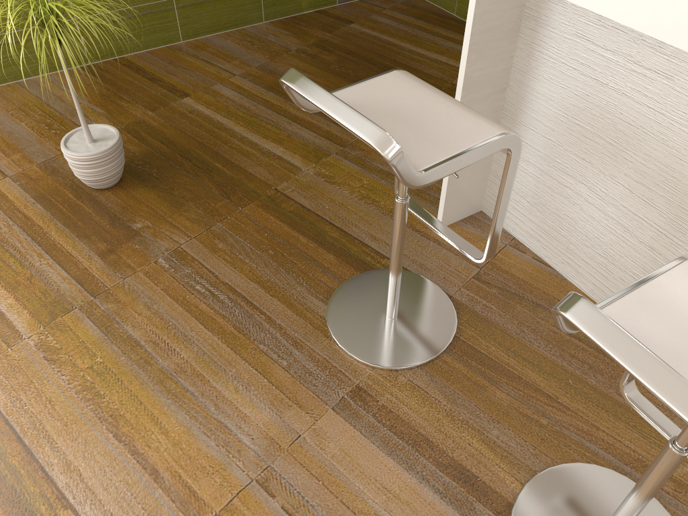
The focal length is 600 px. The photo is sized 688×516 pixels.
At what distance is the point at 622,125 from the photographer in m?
1.65

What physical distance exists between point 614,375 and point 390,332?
674 mm

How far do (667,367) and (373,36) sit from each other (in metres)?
3.08

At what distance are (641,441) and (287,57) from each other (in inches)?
101

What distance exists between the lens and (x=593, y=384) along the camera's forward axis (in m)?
1.75

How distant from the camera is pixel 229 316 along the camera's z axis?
6.32 feet

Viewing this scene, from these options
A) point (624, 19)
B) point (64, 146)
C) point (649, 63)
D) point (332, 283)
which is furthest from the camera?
point (64, 146)

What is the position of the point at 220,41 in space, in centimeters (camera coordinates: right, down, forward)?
(-71, -124, 341)

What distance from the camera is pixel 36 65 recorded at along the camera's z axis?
306 centimetres

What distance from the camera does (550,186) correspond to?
1.96 m

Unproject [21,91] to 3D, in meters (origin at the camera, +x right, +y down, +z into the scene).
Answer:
(-1.61, -0.83, 2.98)

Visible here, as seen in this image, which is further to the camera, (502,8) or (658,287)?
(502,8)

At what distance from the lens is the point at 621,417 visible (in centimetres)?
167

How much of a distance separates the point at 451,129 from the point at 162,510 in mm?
1160

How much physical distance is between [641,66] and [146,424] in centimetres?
162

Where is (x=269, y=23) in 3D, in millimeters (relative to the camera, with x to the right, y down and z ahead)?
(-452, -1418, 3597)

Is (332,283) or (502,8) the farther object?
(332,283)

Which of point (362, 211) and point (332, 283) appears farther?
point (362, 211)

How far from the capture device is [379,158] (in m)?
2.57

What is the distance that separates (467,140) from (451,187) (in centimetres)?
80

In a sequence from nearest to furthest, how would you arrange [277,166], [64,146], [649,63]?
[649,63] → [64,146] → [277,166]

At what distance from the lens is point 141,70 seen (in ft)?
10.3

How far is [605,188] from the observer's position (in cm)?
177
